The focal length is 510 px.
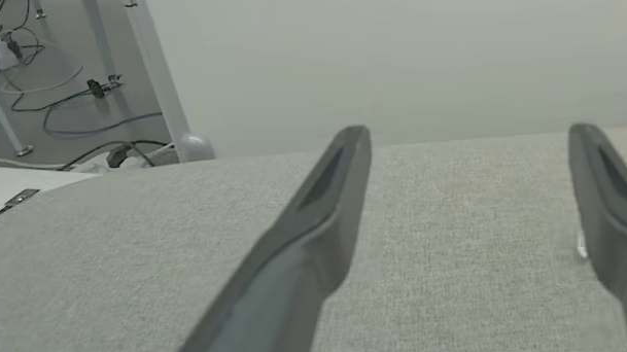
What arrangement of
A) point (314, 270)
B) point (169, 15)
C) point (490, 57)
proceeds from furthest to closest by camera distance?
point (169, 15) → point (490, 57) → point (314, 270)

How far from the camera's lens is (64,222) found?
0.410 meters

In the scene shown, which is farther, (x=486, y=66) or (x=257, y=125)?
(x=257, y=125)

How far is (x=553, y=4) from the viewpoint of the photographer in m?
0.495

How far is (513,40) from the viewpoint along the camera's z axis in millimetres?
532

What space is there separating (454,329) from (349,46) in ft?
1.364

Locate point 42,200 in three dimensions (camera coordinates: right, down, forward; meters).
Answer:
(-0.206, 0.016, 0.458)

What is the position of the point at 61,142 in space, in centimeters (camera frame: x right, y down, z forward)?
(-58.1, -8.7, 136.0)

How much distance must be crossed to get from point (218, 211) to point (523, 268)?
0.207 meters

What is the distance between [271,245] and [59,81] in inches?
71.41

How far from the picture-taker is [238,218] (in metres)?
0.358

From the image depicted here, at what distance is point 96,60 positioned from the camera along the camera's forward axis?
1834 mm

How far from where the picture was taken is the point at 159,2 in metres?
0.615

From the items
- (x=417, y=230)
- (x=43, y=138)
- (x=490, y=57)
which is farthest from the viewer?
(x=43, y=138)

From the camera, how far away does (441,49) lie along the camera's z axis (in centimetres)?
56.2

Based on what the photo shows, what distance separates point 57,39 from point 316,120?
5.849 feet

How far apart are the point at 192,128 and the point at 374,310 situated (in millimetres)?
511

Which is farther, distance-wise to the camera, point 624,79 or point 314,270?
point 624,79

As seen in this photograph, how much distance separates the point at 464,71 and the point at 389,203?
304 mm

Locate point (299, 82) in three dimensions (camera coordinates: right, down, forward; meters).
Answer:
(-0.017, -0.115, 0.635)

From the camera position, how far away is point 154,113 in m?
1.407

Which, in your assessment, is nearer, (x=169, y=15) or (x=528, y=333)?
(x=528, y=333)

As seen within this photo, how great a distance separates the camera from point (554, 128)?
1.916 ft
